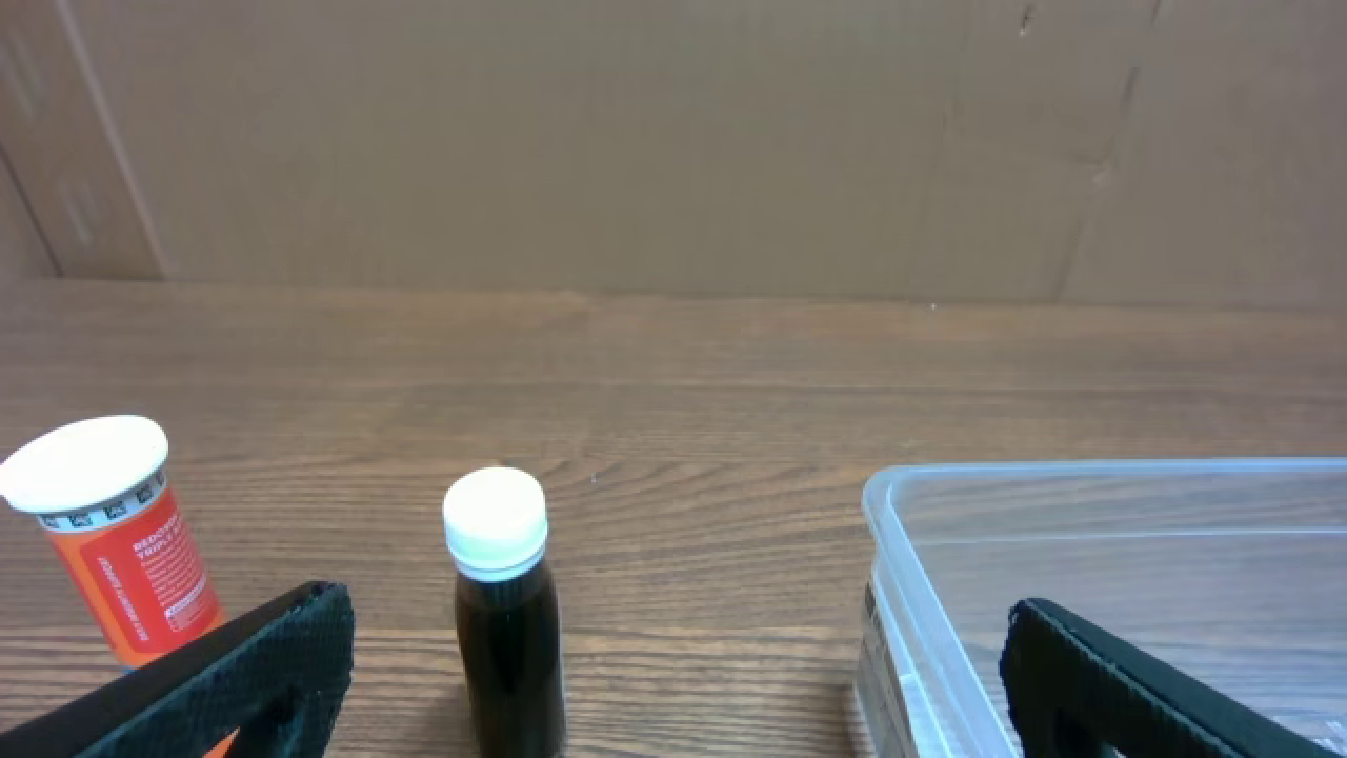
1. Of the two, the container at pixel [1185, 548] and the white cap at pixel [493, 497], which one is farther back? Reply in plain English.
It's the container.
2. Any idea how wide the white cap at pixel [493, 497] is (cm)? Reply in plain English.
Around 2.8 centimeters, I'd say.
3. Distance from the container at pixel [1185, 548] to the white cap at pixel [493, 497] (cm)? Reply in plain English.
Somewhere around 26.1 centimeters.
